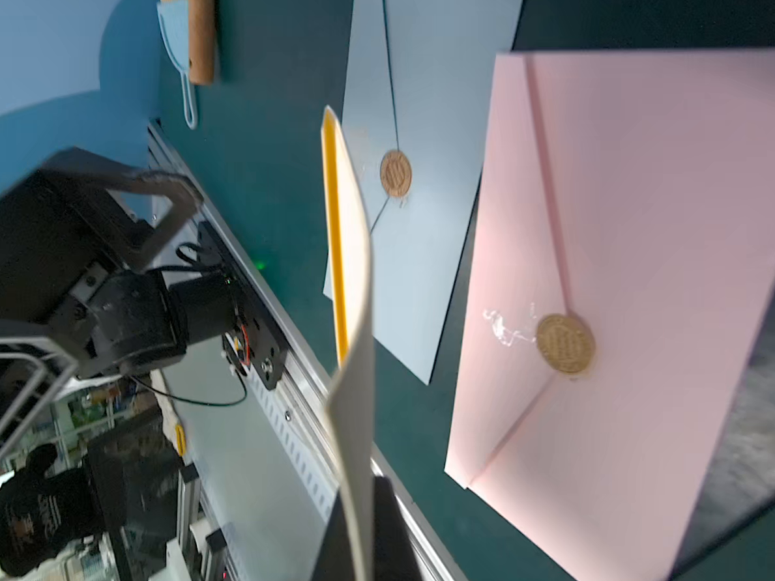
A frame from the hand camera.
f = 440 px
### Which way does the pink envelope travel if it's shoved outward, away from the photo's middle, left or right? Answer in JSON.
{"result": "right"}

### Someone directly in front of the camera, looking back at it, wants to face the pink envelope. Should they turn right or left? Answer in JSON.
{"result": "left"}

